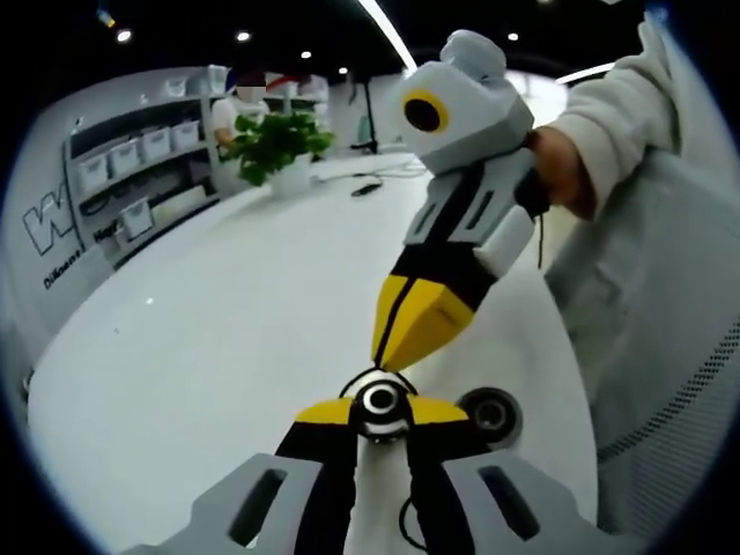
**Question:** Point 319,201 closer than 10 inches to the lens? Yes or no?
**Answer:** no

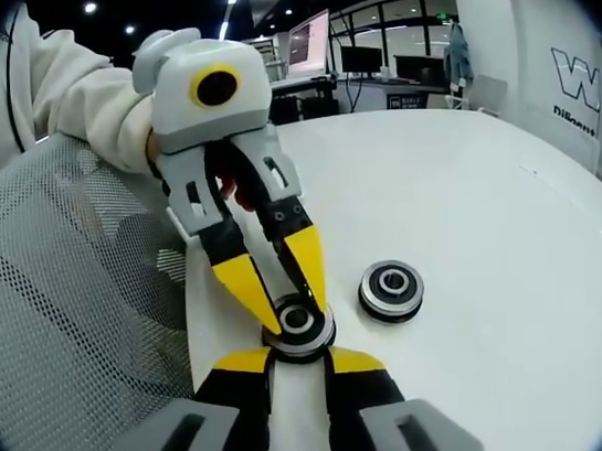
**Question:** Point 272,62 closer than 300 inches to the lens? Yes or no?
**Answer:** yes

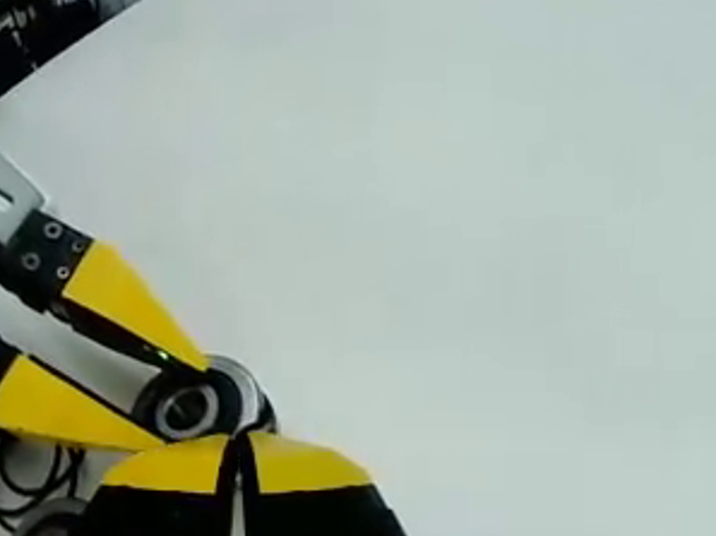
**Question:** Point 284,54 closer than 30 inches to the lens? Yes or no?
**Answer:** yes

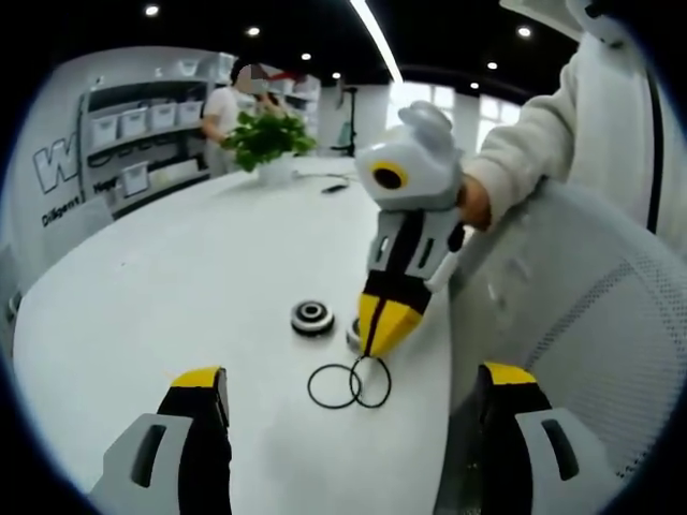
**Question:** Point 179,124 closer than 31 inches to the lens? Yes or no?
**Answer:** no

